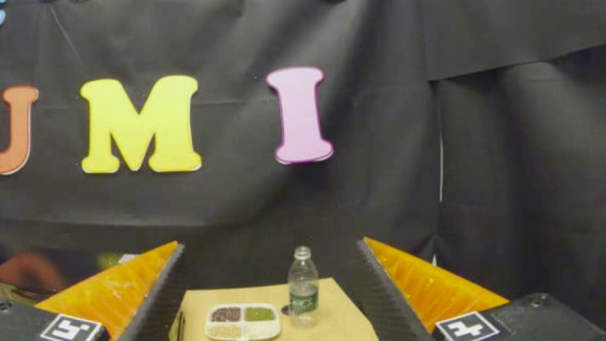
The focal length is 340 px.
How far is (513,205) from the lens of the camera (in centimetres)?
82.4

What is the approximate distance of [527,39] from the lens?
2.169ft

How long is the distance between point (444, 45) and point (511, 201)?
58.5cm

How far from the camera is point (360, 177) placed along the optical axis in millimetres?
1059

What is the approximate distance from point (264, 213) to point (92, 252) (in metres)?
0.519

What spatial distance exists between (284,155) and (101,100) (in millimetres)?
557

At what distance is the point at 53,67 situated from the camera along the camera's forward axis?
0.751 meters

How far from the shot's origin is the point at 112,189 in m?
0.846

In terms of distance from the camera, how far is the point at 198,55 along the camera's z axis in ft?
2.930

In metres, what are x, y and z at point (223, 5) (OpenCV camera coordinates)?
(-0.227, -0.550, 0.877)

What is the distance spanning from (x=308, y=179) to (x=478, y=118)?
1.807 ft

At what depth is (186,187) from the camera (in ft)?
2.958

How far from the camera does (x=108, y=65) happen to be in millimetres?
819

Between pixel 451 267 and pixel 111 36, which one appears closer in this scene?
pixel 111 36

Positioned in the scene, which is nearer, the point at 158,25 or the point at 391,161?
the point at 158,25

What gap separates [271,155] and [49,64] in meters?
0.736

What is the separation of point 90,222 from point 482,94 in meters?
1.194

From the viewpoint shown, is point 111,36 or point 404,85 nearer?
point 111,36

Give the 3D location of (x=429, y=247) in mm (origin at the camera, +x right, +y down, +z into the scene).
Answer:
(466, 331, 1165)

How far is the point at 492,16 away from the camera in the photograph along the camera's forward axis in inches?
29.30

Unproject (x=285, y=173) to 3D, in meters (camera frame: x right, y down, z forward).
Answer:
(-0.048, 0.011, 0.962)
